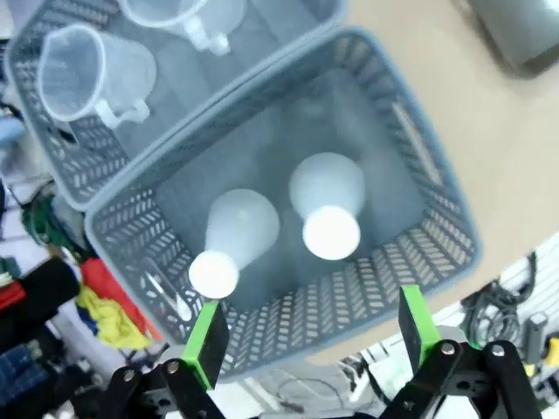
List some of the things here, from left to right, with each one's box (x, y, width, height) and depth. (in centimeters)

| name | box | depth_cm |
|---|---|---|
| gray plastic basket | [6, 0, 339, 210] | 29.4 |
| clear plastic cup | [38, 24, 118, 105] | 27.7 |
| yellow cloth | [77, 285, 74, 65] | 124.9 |
| red cloth | [80, 258, 82, 82] | 127.4 |
| gray plastic basket | [86, 29, 395, 350] | 32.0 |
| clear plastic cup | [119, 0, 127, 55] | 24.3 |
| black cable | [462, 251, 75, 96] | 50.8 |

